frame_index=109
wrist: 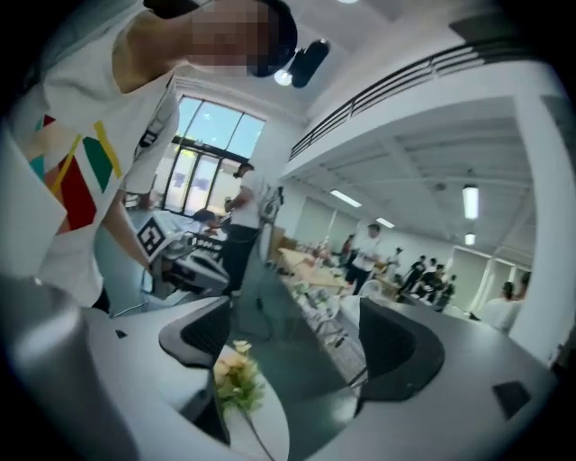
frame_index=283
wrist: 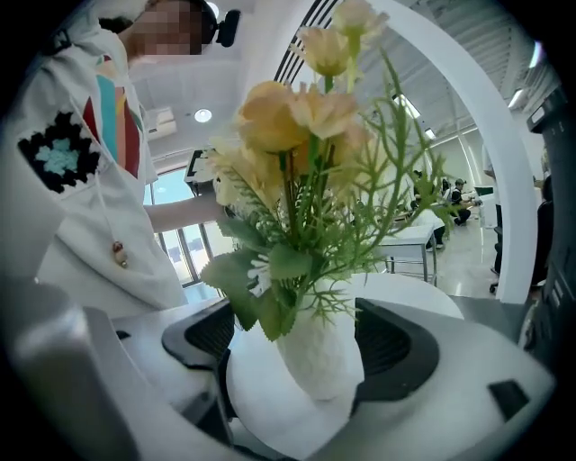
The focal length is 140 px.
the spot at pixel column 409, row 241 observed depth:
94.6 cm
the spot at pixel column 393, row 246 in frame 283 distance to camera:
109.0 cm
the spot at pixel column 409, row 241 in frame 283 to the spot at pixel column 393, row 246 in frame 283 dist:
16.0 cm
